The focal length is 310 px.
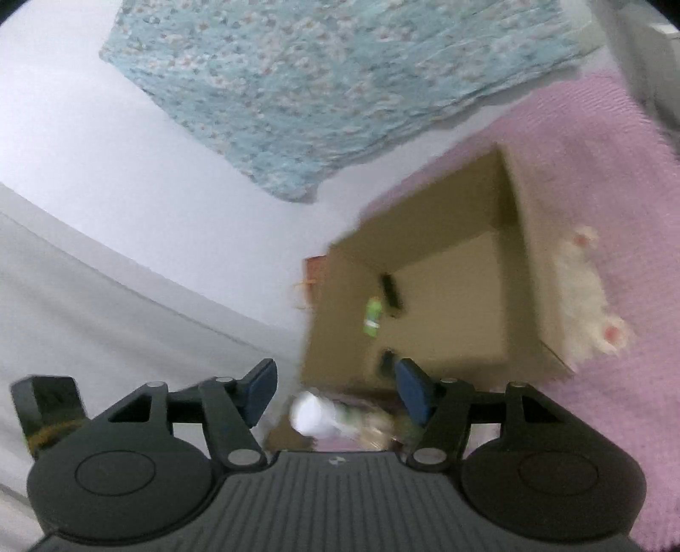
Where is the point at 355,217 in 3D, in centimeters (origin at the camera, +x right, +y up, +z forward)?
(7.4, 30.0, 134.1)

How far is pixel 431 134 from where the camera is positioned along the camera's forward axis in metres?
0.934

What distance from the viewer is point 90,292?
92.2cm

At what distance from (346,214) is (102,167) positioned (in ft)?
3.208

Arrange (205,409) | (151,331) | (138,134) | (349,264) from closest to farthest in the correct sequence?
(205,409)
(349,264)
(138,134)
(151,331)

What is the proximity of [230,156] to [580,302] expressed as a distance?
46.40 inches

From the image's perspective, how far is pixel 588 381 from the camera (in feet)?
0.710

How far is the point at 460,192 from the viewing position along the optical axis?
339mm

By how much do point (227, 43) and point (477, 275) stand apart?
3.046 ft

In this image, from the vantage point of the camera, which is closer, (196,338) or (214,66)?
(214,66)

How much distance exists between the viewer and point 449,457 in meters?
0.055

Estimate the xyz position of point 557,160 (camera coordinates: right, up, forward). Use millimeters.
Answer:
(294, 170, 326)

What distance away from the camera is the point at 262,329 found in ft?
3.442

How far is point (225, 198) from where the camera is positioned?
104.2cm

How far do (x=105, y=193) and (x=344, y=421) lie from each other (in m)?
0.933

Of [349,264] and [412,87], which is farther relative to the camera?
[412,87]

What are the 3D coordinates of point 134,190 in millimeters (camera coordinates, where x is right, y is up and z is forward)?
(-640, 305, 816)

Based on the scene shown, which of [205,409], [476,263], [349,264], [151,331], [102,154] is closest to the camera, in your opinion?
[205,409]

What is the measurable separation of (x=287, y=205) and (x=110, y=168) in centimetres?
69.3

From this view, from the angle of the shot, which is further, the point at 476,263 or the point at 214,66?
the point at 214,66

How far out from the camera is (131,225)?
0.791 metres

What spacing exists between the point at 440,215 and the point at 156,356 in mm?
1108

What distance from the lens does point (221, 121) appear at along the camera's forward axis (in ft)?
3.141
